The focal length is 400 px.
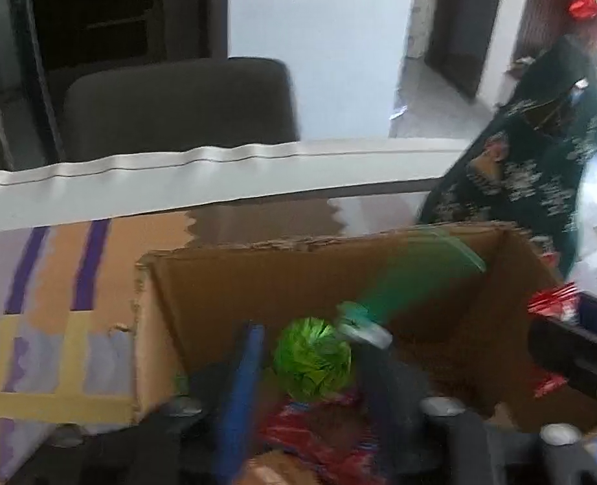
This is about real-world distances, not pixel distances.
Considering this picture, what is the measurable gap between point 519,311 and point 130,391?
293mm

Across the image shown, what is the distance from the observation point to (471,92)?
8.480ft

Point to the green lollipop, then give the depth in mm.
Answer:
(313, 366), 105 mm

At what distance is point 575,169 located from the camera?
282 millimetres

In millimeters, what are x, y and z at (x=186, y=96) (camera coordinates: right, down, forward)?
(-164, -210, 534)

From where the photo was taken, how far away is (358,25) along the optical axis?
112.8cm

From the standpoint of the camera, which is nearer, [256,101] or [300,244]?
[300,244]

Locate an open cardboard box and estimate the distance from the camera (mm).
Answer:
(315, 283), 226 mm

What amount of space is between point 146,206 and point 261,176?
15.2 cm

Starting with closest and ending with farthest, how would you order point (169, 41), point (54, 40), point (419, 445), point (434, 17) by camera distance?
1. point (419, 445)
2. point (169, 41)
3. point (54, 40)
4. point (434, 17)

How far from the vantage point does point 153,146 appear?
545mm

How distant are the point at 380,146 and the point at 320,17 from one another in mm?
751

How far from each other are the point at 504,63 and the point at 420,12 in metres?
1.130

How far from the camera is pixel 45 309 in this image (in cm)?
33.0

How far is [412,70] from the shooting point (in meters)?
2.912

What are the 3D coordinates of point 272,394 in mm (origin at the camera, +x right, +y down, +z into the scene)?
(-20, 111, 278)

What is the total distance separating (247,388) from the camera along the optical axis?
3.47 inches

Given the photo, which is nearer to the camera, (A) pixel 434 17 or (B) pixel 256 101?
(B) pixel 256 101

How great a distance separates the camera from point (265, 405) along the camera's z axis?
10.66 inches
